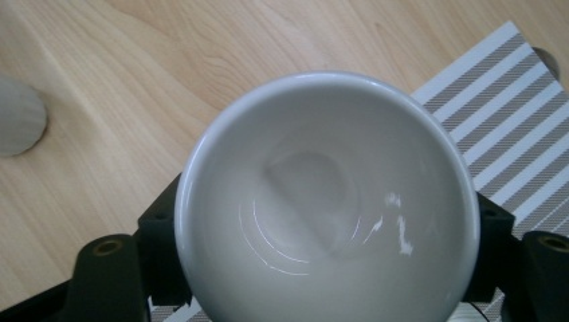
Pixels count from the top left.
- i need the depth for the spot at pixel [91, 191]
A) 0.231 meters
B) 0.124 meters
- A
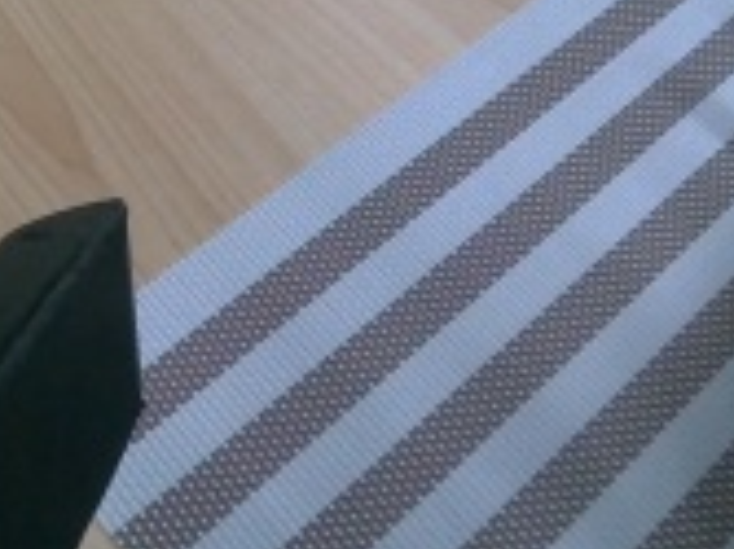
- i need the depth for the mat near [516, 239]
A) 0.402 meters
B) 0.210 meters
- B
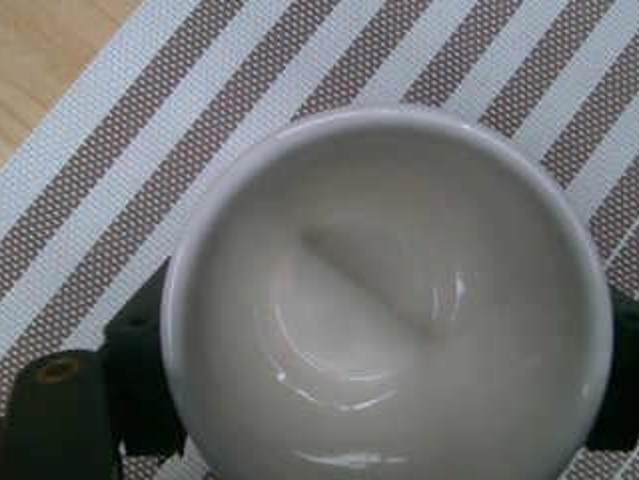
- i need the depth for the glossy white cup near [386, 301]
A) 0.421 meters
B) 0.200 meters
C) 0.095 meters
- C
